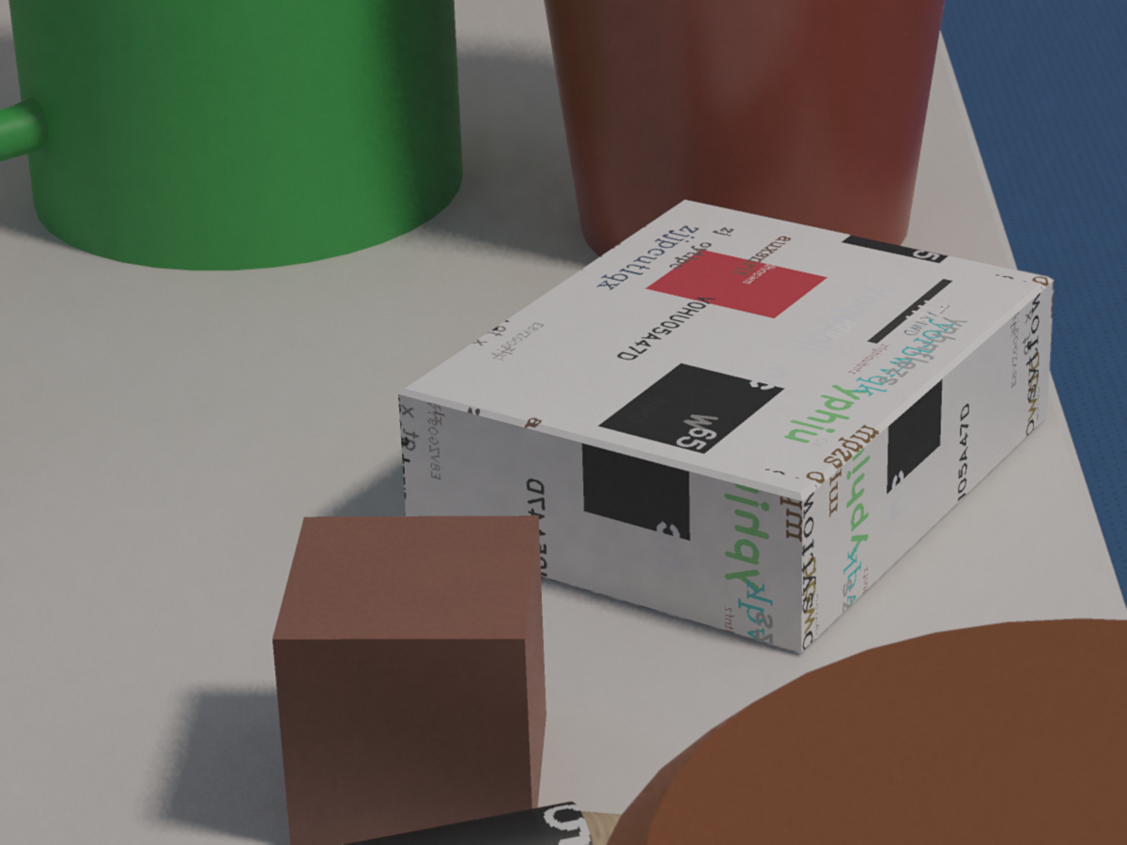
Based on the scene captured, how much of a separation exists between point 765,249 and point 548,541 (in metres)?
0.077

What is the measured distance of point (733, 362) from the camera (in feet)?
1.486

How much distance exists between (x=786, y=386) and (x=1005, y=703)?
235 mm

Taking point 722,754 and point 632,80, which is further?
point 632,80

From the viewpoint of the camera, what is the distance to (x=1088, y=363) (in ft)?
7.966

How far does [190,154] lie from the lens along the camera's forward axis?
54.7 cm

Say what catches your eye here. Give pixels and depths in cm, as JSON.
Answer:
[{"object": "block", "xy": [409, 674], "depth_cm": 37.4}]

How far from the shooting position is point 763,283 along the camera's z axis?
1.573ft

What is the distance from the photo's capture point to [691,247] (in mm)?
494

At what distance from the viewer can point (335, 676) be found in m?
0.374

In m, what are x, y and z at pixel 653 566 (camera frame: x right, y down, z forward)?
(0.013, 0.022, 0.434)

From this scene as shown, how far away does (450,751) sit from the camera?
14.91 inches

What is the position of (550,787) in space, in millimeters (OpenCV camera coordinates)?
(-2, 50, 398)

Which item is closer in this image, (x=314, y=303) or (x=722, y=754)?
(x=722, y=754)

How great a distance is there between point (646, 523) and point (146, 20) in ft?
0.537

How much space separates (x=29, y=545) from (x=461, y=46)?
0.781ft

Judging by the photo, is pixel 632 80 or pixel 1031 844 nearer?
pixel 1031 844

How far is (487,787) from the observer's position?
38.1 cm
